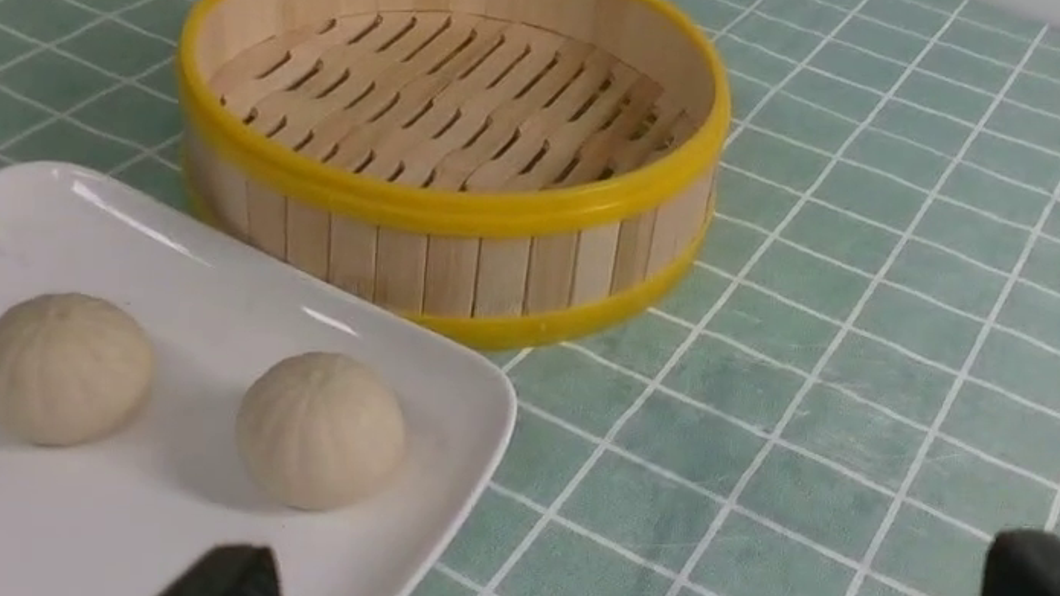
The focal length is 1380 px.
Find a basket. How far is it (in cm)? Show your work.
Position in the image: (453, 95)
Edge pixels: (189, 17), (705, 226)
Span in pixels = sqrt((705 - 189)**2 + (226 - 17)**2) = 557 px
Actual span ~ 22.7 cm
Depth = focal length * actual span / span in pixels = 1380 * 22.7 / 557 = 56.2 cm
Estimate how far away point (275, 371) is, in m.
0.44
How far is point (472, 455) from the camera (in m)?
0.45
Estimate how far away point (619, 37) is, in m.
0.66
